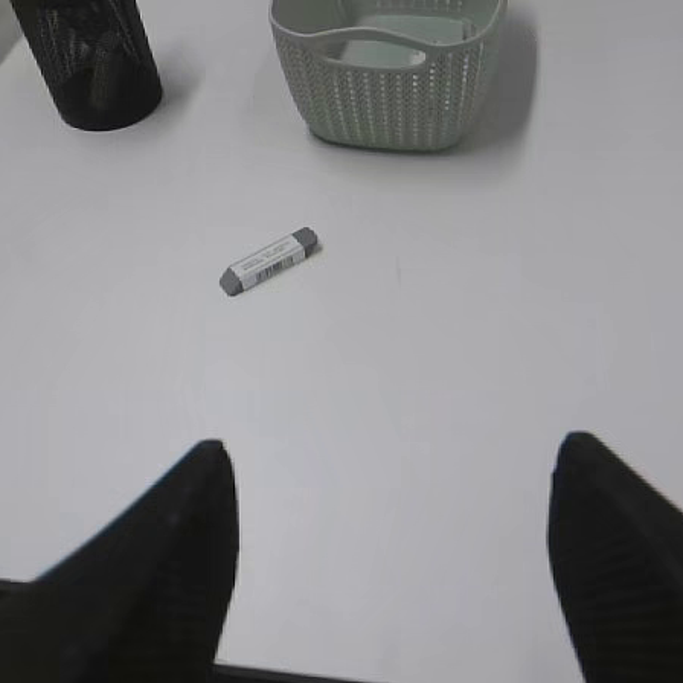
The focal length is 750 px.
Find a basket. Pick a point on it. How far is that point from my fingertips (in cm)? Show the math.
Where the fingertips would meet: pixel (397, 494), depth ≈ 12.1 cm
Basket: pixel (389, 75), depth ≈ 46.4 cm
Ahead = object depth − fingertip depth = 46.4 − 12.1 = 34.3 cm
Right of the fingertips ≈ -0.8 cm
Down from the fingertips ≈ -18.8 cm
Distance = √(ahead² + right² + down²) = √(34.3² + (-0.8)² + (-18.8)²) = 39.1 cm
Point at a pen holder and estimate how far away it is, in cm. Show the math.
Location: (90, 49)
Opposite edges: (41, 72), (145, 39)
Size in the image = √((145 − 41)² + (72 − 39)²) = 109 px
True size ≈ 7.3 cm
Depth = focal length × true size / size in the image = 750 × 7.3 / 109 = 50.2 cm
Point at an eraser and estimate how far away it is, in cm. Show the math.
Location: (295, 247)
Opposite edges: (221, 287), (316, 237)
Size in the image = √((316 − 221)² + (287 − 237)²) = 107 px
True size ≈ 6.4 cm
Depth = focal length × true size / size in the image = 750 × 6.4 / 107 = 44.9 cm
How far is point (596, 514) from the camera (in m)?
0.098
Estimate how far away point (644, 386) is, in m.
0.394
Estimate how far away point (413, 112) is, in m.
0.485
